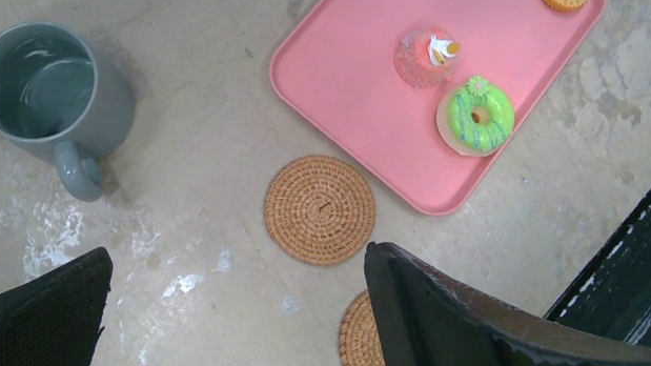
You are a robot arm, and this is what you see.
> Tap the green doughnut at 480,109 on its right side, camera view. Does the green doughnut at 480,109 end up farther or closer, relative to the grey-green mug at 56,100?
closer
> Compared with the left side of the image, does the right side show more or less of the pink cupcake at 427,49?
more
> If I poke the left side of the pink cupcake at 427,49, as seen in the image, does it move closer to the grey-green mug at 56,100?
no
